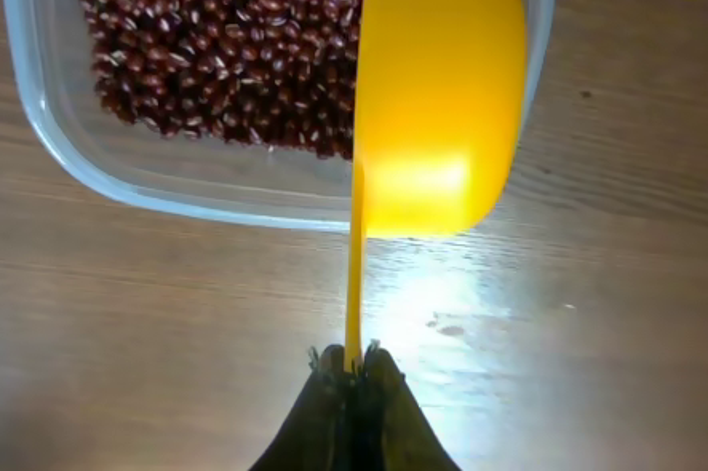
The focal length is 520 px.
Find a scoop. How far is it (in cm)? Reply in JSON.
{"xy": [443, 24], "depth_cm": 9.8}
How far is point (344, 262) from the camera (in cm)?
28.2
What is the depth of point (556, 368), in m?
0.328
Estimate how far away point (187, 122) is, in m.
0.200
